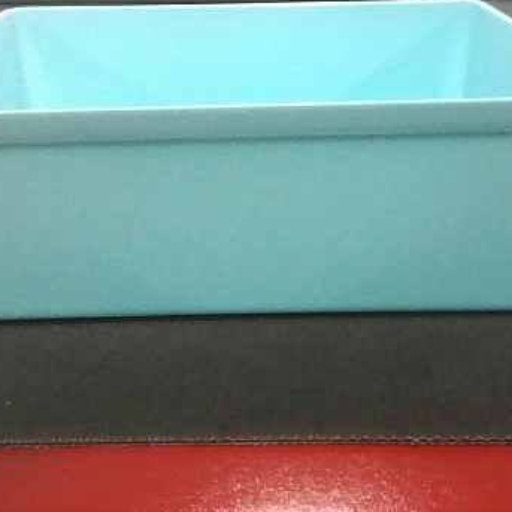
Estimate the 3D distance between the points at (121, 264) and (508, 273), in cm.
16.6
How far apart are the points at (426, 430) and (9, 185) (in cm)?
18.8
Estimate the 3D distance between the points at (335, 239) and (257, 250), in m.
0.03
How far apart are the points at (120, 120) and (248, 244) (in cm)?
7.5
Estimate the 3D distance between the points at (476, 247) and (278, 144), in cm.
9.6
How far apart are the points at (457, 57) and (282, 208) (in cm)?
25.8
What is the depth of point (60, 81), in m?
0.52
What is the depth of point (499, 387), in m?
0.28
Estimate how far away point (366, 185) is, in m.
0.30
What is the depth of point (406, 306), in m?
0.32
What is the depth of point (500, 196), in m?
0.30
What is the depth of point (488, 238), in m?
0.31
